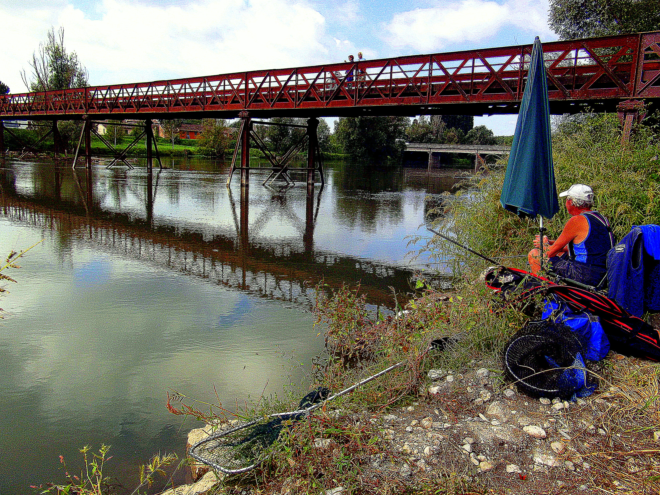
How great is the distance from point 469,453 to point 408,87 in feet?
52.9

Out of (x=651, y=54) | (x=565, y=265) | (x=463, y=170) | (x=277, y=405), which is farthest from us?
(x=463, y=170)

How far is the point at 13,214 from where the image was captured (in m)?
12.5

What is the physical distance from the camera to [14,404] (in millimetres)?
3972

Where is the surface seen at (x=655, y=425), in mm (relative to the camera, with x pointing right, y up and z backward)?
(2019, -1104, -2873)

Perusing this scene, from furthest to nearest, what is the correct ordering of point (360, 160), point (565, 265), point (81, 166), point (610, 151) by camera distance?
point (360, 160) > point (81, 166) > point (610, 151) > point (565, 265)

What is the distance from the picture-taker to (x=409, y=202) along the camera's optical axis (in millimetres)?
19703

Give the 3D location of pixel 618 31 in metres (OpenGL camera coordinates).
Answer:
(13.64, 10.20, -21.89)

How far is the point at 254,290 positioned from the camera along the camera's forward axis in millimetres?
7248

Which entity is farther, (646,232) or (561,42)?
(561,42)

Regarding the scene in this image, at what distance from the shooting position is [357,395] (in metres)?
3.56

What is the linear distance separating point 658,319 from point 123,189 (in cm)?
1986

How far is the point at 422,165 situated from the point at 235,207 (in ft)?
171

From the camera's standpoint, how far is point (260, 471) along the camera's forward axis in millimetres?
2928

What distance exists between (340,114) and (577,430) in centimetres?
2029

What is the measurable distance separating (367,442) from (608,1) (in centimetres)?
2593

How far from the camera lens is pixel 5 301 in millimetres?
6183

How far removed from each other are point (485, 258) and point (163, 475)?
3154 millimetres

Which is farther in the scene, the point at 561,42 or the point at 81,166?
the point at 81,166

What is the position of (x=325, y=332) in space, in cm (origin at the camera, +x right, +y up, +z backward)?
(-6, -105, -568)

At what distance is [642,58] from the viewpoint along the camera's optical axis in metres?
12.0

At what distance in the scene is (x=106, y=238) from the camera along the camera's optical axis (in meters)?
10.3

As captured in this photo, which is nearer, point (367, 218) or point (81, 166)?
point (367, 218)
